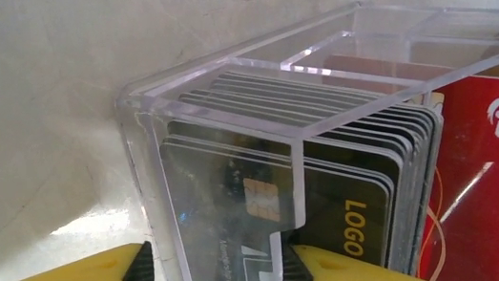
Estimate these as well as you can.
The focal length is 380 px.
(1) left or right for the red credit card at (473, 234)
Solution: right
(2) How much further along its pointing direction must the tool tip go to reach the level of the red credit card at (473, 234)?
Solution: 1.0 centimetres
